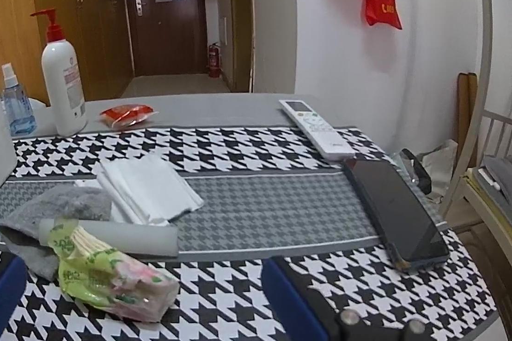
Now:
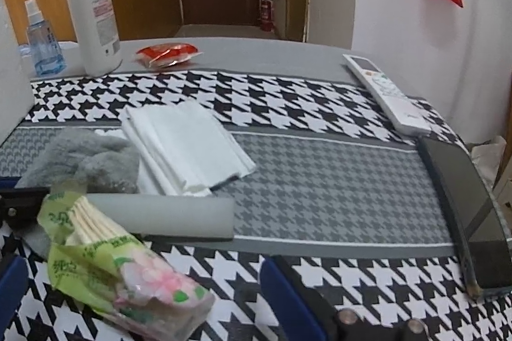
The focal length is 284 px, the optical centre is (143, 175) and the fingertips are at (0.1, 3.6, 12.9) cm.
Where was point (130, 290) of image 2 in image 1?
[123, 278]
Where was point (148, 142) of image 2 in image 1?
[120, 189]
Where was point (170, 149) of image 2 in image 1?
[137, 193]
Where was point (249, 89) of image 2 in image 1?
[197, 141]
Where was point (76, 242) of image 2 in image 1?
[78, 256]
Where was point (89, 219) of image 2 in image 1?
[86, 239]
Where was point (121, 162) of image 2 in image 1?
[99, 201]
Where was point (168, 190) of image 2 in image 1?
[136, 221]
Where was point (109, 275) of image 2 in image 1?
[106, 274]
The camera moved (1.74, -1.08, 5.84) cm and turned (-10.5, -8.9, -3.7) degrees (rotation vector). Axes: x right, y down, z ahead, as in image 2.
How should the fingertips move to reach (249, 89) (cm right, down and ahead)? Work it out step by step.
Same point in image 1: (197, 141)
Lens distortion: too large to triangulate
Depth by eye ≈ 27.9 cm
Right of the camera ≈ 11.4 cm
Down from the camera ≈ -9.3 cm
Offset = (right, down, depth) − fingertips = (11.4, -9.3, 27.9) − (0.1, 3.6, 12.9) = (11.3, -12.9, 15.0) cm
If I closed now, would that point be between the fingertips? no
